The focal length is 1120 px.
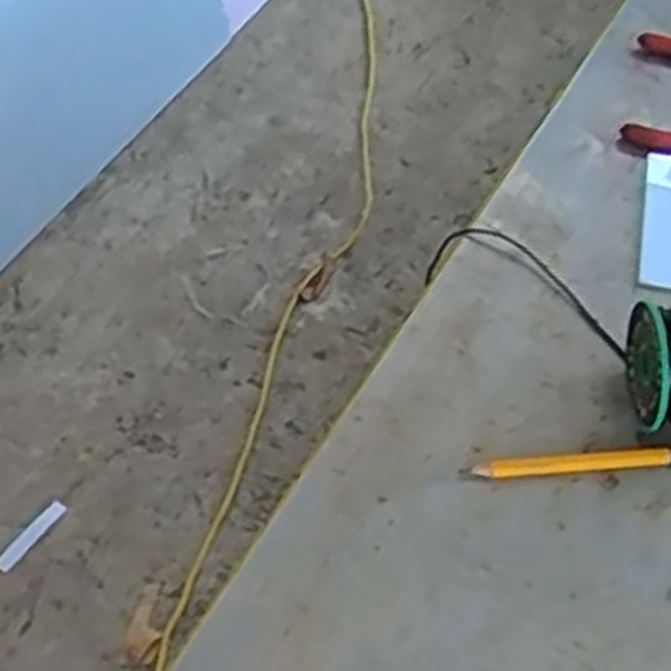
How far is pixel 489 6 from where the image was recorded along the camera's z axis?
1922mm

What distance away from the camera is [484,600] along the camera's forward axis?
1.876 ft

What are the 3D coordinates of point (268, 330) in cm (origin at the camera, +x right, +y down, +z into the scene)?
(-9.2, -0.7, 156.3)

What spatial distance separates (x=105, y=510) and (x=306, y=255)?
0.454 m

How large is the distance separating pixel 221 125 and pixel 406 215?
1.107 ft

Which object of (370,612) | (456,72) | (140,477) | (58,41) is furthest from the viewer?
(456,72)

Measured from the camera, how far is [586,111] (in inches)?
30.90

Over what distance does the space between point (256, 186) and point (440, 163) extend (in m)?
0.281

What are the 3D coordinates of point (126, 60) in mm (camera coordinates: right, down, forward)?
(-299, -396, 1637)

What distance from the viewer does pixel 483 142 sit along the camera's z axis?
1.700 m

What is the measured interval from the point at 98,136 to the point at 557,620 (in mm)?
1231

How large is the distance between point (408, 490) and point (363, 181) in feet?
3.697

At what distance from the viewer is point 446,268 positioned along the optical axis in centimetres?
68.6

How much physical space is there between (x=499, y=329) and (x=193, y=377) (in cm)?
90.3

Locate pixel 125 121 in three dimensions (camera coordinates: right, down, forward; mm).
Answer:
(-307, -314, 1668)

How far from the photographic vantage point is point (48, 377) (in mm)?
1497

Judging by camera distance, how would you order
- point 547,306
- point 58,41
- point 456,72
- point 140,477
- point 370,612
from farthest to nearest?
point 456,72, point 58,41, point 140,477, point 547,306, point 370,612

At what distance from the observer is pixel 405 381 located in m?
0.638

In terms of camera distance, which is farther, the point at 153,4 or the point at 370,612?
the point at 153,4

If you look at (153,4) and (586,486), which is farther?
(153,4)

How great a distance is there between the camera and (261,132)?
173.0 cm

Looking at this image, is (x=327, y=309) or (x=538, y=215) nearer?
(x=538, y=215)

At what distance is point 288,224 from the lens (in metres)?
1.626
